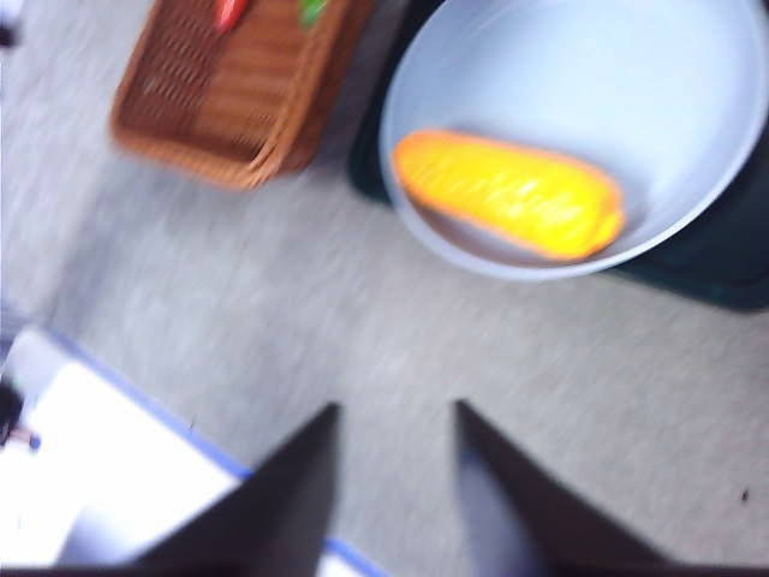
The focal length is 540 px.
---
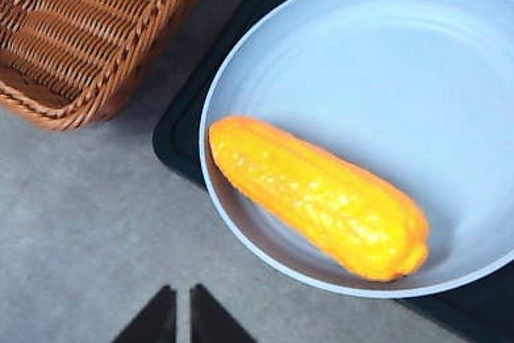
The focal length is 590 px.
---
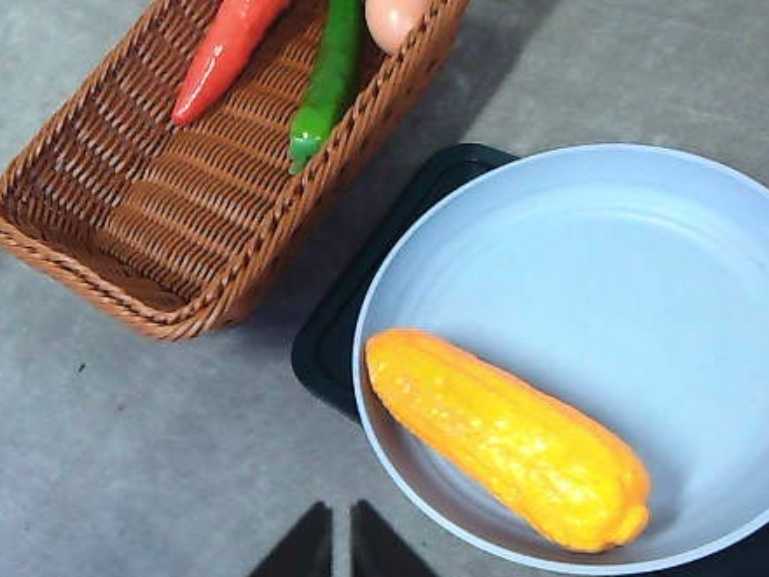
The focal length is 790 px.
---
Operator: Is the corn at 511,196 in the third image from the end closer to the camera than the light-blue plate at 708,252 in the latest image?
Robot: yes
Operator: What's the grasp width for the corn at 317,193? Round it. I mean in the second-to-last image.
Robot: 0.04 m
